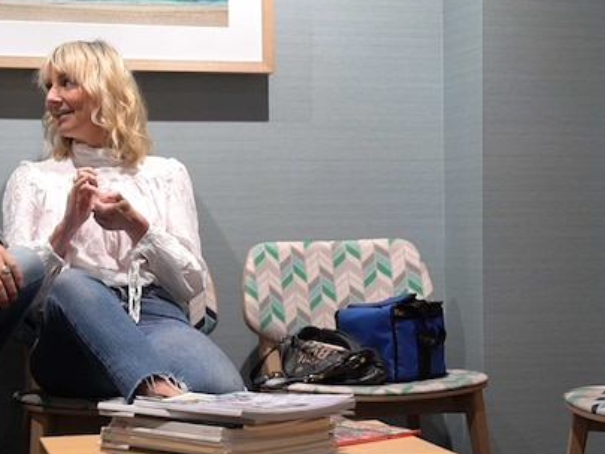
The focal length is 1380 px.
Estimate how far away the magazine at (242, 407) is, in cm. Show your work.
Edge pixels: (98, 407), (352, 407)
True size ≈ 35.0 cm
Size in pixels = 352 - 98 = 254 px
Depth = focal length * true size / size in pixels = 1380 * 35.0 / 254 = 190.2 cm
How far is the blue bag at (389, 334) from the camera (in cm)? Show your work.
Edge pixels: (335, 327), (445, 327)
True size ≈ 25.8 cm
Size in pixels = 445 - 335 = 110 px
Depth = focal length * true size / size in pixels = 1380 * 25.8 / 110 = 323.7 cm
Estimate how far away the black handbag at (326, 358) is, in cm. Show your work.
Edge pixels: (251, 372), (386, 367)
True size ≈ 31.0 cm
Size in pixels = sqrt((386 - 251)^2 + (372 - 367)^2) = 135 px
Depth = focal length * true size / size in pixels = 1380 * 31.0 / 135 = 316.9 cm
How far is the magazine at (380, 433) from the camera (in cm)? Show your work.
Edge pixels: (335, 443), (419, 430)
True size ≈ 13.2 cm
Size in pixels = sqrt((419 - 335)^2 + (443 - 430)^2) = 85 px
Depth = focal length * true size / size in pixels = 1380 * 13.2 / 85 = 214.3 cm
